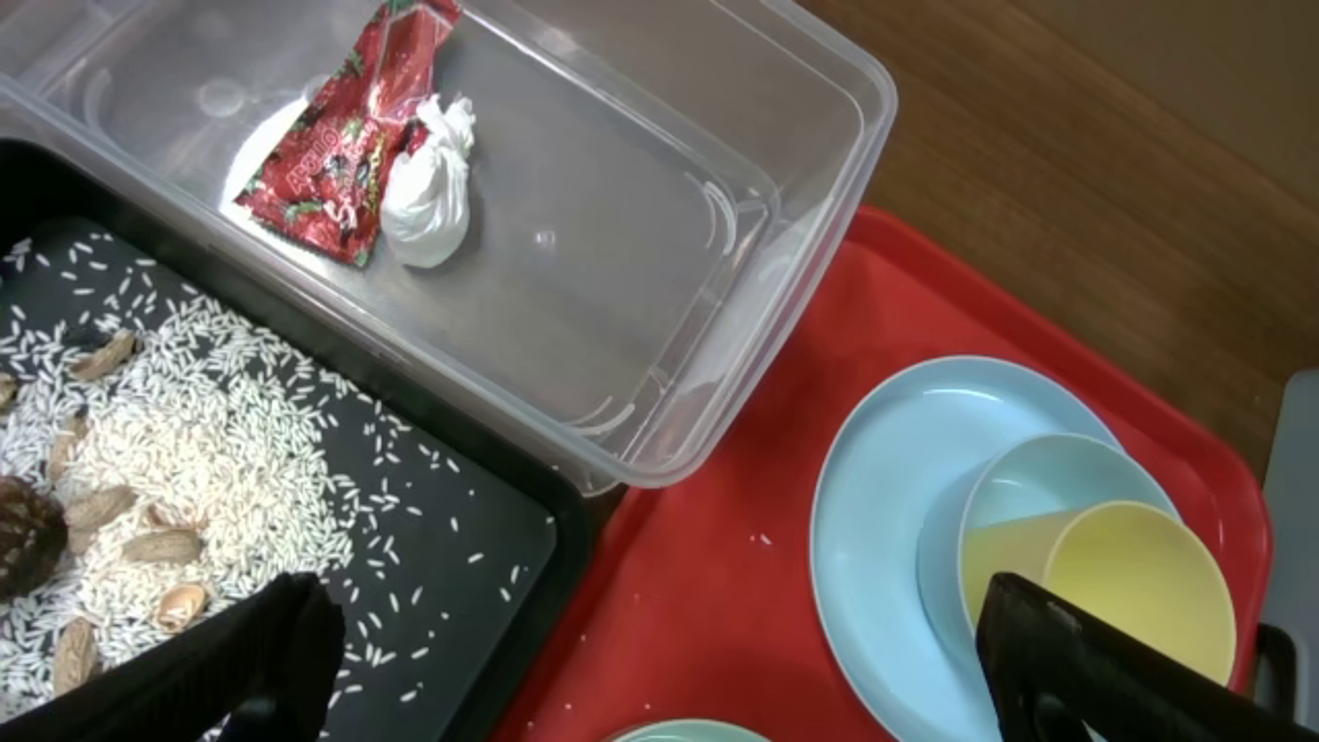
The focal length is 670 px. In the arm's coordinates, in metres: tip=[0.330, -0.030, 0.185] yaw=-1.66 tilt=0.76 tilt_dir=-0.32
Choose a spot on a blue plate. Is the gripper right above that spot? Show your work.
Blue plate: pixel (963, 405)
Going straight down, the gripper lands at: (558, 580)
Offset right in the image ≈ 0.196 m
Offset up in the image ≈ 0.085 m
Image right, in the arm's axes = (cos(yaw), sin(yaw)) = (cos(-1.66), sin(-1.66)) = (-0.089, -0.996)
Image up, in the arm's axes = (-sin(yaw), cos(yaw)) = (0.996, -0.089)
Move = offset right × image right + offset up × image up = 0.196 × (-0.089, -0.996) + 0.085 × (0.996, -0.089) = (0.067, -0.203) m
Target = tip + move = (0.330, -0.030) + (0.067, -0.203) = (0.397, -0.233) m
Length of the move = √(0.067² + (-0.203)²) = 0.214 m
Lined up (within 0.02 m)? 0.214 ≥ 0.02, so no
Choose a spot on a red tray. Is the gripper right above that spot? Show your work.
Red tray: pixel (689, 637)
Going straight down, the gripper lands at: (558, 580)
Offset right in the image ≈ 0.057 m
Offset up in the image ≈ -0.024 m
Image right, in the arm's axes = (cos(yaw), sin(yaw)) = (cos(-1.66), sin(-1.66)) = (-0.089, -0.996)
Image up, in the arm's axes = (-sin(yaw), cos(yaw)) = (0.996, -0.089)
Move = offset right × image right + offset up × image up = 0.057 × (-0.089, -0.996) + (-0.024) × (0.996, -0.089) = (-0.029, -0.055) m
Target = tip + move = (0.330, -0.030) + (-0.029, -0.055) = (0.301, -0.085) m
Length of the move = √((-0.029)² + (-0.055)²) = 0.062 m
Lined up (within 0.02 m)? 0.062 ≥ 0.02, so no
